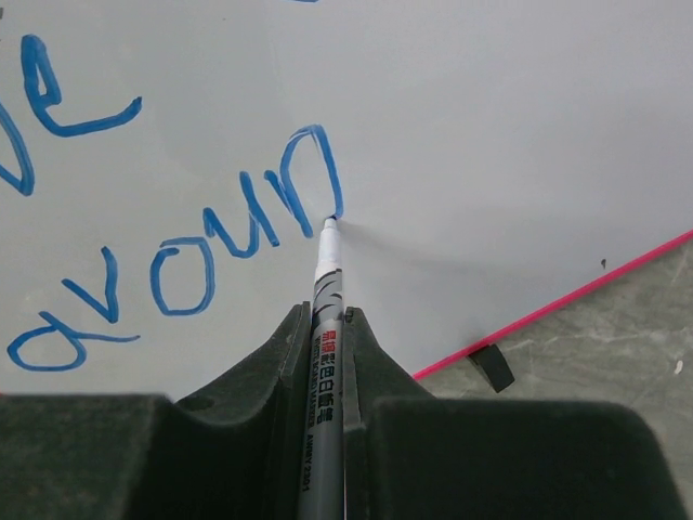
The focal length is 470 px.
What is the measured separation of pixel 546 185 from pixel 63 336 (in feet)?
0.69

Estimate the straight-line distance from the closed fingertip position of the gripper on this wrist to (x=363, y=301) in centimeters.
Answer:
7.0

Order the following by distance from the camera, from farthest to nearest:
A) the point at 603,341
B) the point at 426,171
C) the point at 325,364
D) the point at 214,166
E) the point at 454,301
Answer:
1. the point at 603,341
2. the point at 454,301
3. the point at 426,171
4. the point at 214,166
5. the point at 325,364

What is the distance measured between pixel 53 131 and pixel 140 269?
0.188 ft

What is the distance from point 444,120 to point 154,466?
0.16 meters

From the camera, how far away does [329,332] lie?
0.13 m

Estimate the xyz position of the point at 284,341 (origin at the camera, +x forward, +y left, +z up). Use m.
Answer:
(0.110, 0.015, -0.019)

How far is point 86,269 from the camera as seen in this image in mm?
173

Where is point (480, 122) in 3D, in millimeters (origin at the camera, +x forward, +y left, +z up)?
(175, -50, 51)

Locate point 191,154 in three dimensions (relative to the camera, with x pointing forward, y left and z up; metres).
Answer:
(0.156, 0.052, 0.035)

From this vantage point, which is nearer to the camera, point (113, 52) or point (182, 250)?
point (113, 52)

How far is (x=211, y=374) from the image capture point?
0.735 ft

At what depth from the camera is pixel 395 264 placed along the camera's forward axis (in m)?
0.21

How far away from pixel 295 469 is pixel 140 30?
12.3 cm

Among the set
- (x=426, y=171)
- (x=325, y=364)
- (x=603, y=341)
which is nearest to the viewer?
(x=325, y=364)

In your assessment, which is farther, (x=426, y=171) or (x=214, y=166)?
(x=426, y=171)

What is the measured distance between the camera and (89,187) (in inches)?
6.10

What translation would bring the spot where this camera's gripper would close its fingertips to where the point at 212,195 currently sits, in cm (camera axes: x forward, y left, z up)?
(1.8, 4.2, 4.1)

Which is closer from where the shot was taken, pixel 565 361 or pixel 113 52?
pixel 113 52

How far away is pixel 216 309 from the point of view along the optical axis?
0.20 m

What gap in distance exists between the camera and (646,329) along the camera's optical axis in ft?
0.90

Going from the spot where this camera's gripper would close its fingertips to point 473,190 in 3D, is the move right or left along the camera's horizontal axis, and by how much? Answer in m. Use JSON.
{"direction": "right", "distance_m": 0.058}

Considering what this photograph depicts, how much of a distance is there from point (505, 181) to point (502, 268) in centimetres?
5.0

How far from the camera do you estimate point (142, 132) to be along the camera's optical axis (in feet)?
0.49

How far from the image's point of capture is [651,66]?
0.18 metres

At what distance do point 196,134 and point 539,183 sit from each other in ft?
0.46

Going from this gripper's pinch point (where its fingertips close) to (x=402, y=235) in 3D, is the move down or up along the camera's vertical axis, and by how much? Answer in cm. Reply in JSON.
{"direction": "up", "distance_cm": 2.8}
